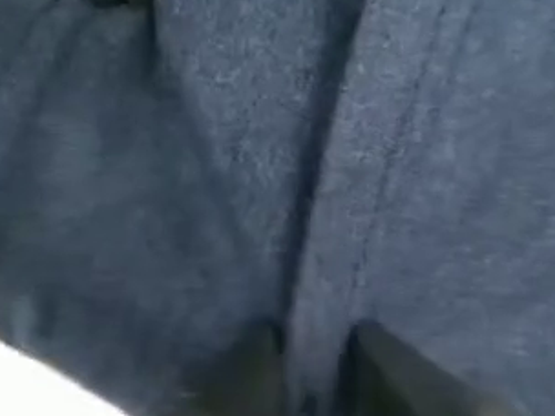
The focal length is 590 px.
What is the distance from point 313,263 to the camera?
11.3 cm

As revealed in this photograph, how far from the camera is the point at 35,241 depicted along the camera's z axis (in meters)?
0.11

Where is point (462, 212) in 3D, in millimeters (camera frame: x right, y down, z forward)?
(39, 1, 126)

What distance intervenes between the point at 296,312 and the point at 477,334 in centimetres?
4.1

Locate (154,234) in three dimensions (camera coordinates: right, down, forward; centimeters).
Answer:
(-2.4, 0.5, 11.2)

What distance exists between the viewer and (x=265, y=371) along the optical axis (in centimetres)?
8.0

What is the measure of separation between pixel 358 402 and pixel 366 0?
0.08 m

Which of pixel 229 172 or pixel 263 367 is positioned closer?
pixel 263 367

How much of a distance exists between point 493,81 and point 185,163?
71 millimetres

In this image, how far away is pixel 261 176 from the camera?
0.386 feet

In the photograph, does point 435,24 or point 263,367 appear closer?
point 263,367

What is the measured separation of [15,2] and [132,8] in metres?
0.02

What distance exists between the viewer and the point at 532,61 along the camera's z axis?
13.8 cm

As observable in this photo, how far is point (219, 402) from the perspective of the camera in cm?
7.0

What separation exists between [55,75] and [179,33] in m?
0.03

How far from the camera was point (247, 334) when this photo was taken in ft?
0.33

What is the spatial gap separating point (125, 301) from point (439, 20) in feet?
0.29

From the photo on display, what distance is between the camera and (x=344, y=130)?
11.9 cm

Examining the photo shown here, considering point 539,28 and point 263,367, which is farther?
point 539,28

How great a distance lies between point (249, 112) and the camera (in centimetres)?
11.9

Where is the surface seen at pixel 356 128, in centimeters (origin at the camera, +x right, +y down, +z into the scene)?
(1.6, -1.6, 12.0)
